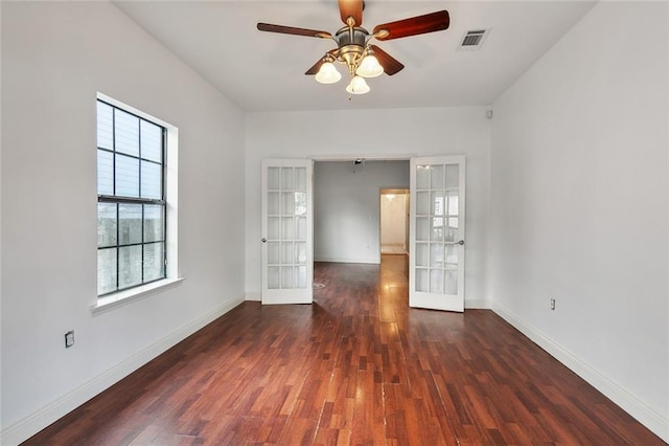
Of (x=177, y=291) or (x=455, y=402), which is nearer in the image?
(x=455, y=402)

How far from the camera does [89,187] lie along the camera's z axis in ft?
6.94

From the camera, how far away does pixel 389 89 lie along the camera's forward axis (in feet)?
12.4

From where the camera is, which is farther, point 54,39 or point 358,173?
point 358,173

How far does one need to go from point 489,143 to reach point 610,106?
2.21m

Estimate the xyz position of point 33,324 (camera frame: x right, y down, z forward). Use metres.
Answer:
(-1.73, 0.58, 1.77)

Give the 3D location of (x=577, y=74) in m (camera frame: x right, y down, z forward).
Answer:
(2.00, -1.22, 2.53)

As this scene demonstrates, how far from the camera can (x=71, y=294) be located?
2.00 meters

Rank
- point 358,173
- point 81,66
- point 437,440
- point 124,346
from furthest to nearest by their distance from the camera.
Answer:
point 358,173 > point 124,346 > point 81,66 > point 437,440

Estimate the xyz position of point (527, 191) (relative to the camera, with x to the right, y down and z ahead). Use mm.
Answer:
(2096, -346, 3336)

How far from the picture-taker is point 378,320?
3.83 meters

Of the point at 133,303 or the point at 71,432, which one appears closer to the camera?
the point at 71,432

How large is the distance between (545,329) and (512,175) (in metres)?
1.74

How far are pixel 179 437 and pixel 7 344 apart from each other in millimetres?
1038

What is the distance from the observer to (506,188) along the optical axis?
3842mm

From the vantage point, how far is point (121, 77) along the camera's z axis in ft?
7.84

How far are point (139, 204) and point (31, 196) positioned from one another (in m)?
0.98

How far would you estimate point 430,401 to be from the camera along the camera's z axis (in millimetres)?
2127

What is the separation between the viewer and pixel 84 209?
81.7 inches

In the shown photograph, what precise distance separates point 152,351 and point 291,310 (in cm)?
186

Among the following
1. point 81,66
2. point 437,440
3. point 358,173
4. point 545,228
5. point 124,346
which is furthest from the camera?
point 358,173

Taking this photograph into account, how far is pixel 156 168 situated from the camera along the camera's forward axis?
2980mm

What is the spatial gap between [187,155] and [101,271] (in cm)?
144
